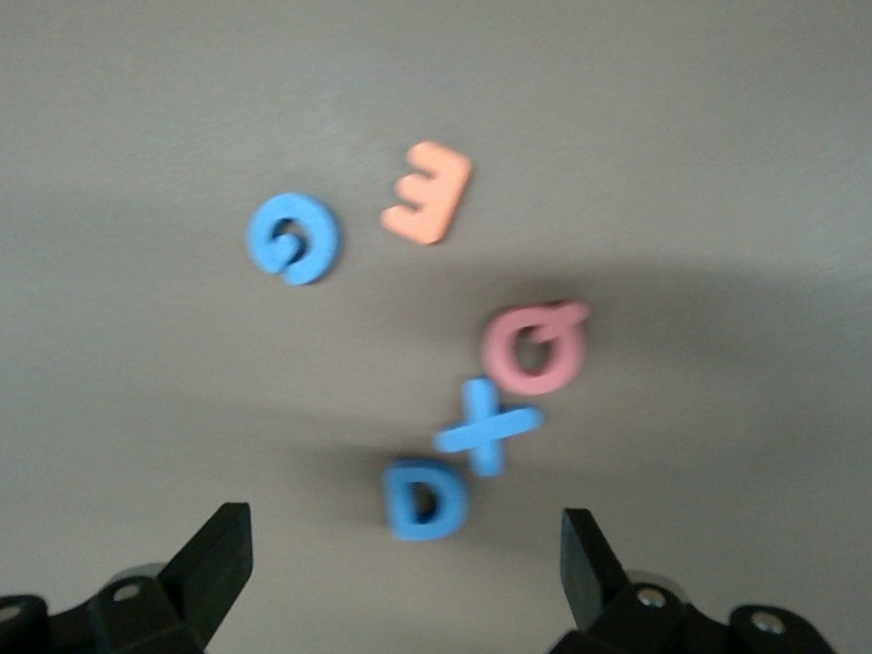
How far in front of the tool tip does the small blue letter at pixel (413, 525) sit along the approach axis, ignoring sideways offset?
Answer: roughly 4.1 cm
